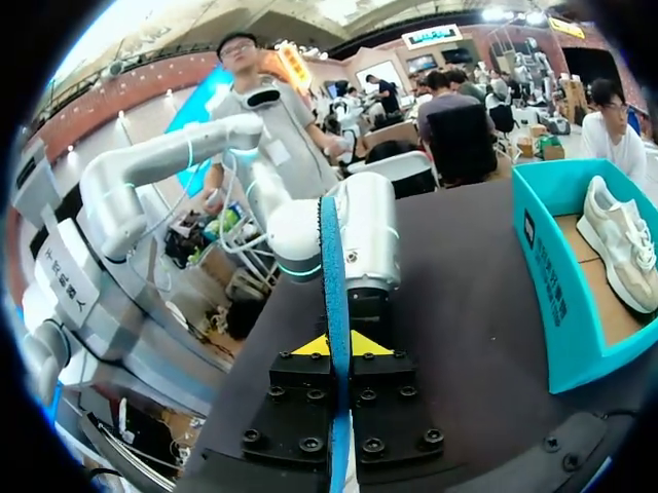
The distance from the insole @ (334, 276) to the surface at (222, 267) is 2096 millimetres.
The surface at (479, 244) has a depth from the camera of 390 millimetres.
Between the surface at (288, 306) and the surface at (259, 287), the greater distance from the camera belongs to the surface at (259, 287).
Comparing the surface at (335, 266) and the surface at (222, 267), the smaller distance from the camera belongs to the surface at (335, 266).
